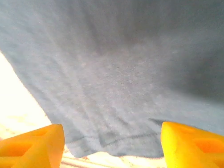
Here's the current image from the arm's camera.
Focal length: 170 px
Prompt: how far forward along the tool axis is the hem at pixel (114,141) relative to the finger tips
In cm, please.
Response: Approx. 6.5 cm.

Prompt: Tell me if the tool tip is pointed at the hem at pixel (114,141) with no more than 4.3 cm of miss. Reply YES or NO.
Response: NO

